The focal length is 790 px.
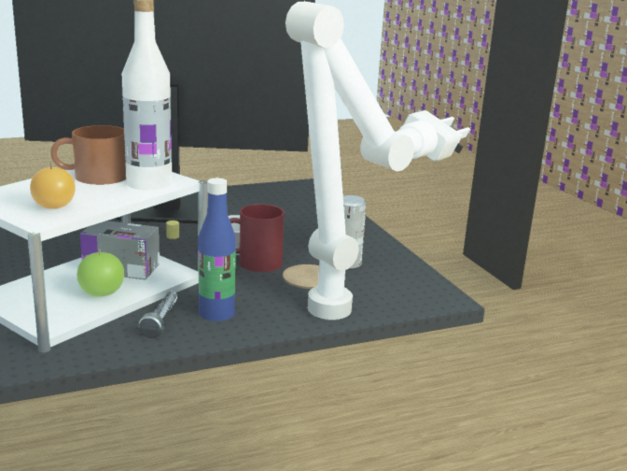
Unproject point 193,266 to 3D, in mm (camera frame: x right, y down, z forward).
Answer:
(-226, 59, 1488)

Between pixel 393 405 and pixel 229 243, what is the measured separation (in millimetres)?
1634

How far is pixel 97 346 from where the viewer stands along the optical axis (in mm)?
1205

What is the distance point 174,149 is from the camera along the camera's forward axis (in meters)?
1.68

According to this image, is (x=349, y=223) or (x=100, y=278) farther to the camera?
(x=349, y=223)

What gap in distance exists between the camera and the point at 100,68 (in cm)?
163.9

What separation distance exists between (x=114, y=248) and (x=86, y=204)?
0.16m

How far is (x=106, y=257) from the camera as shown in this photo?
1306 mm

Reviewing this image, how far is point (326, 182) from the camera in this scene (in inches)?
48.23

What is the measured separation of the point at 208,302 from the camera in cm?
128.6

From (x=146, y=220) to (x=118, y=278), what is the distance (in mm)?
392

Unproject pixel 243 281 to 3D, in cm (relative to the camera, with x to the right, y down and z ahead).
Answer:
(-12.6, 8.4, 143.9)

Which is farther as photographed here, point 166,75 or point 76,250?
point 76,250

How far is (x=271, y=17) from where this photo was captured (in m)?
1.61

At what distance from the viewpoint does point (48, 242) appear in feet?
5.11

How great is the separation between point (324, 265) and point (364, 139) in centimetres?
21.8

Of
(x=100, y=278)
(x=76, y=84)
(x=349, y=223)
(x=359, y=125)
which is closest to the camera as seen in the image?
(x=359, y=125)
